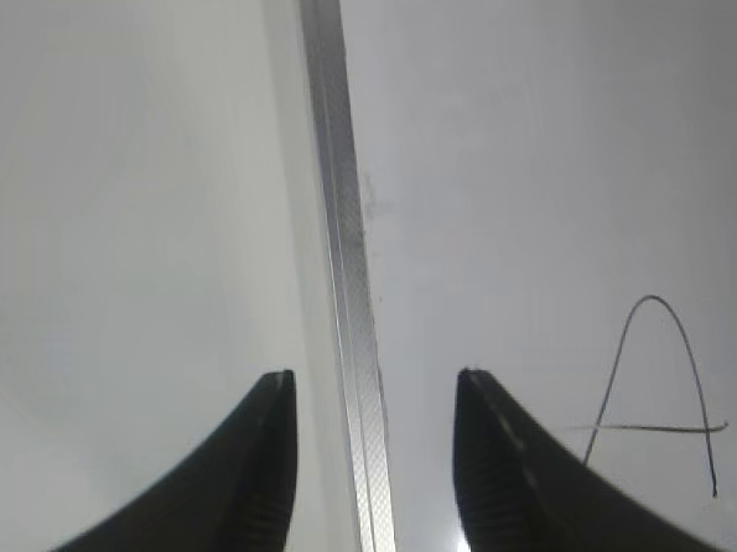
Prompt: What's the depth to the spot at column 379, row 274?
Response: ~31 centimetres

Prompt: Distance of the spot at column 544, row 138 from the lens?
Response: ~31 centimetres

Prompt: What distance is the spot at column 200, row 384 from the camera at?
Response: ~32 centimetres

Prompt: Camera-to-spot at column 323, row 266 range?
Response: ~31 centimetres

